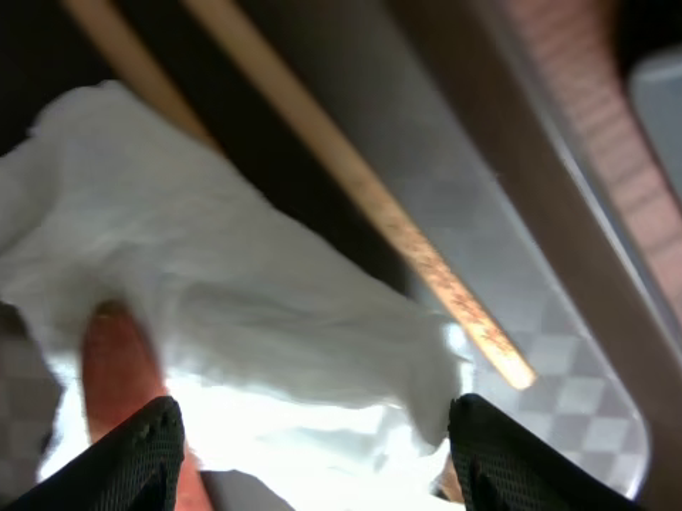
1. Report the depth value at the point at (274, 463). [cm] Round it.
approximately 12 cm
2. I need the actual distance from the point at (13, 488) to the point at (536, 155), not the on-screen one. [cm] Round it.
approximately 16 cm
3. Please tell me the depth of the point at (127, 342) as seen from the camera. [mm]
approximately 100 mm
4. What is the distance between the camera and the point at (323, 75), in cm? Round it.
approximately 10 cm
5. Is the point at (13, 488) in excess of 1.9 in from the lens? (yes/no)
yes
